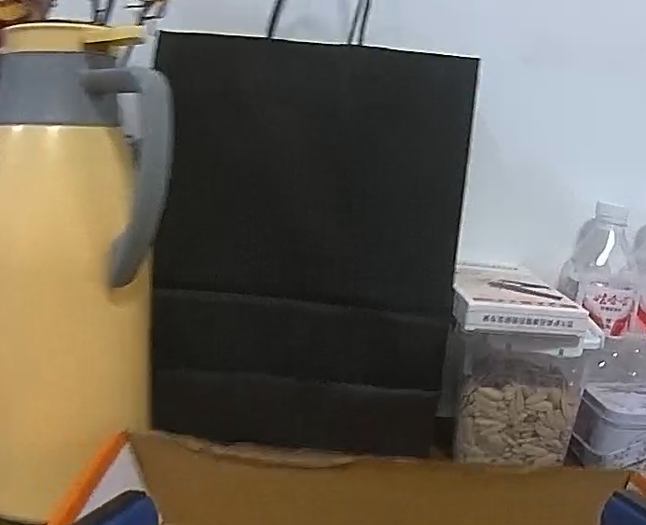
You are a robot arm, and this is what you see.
[request] What's the camera's distance to the black paper bag at <311, 253>?
[reply] 54 cm.
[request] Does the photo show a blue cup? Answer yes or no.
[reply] No.
[request] What is the distance between the camera and pixel <295, 435>?
[reply] 55 cm.
[request] Locate a yellow jug with one point.
[reply] <48, 309>
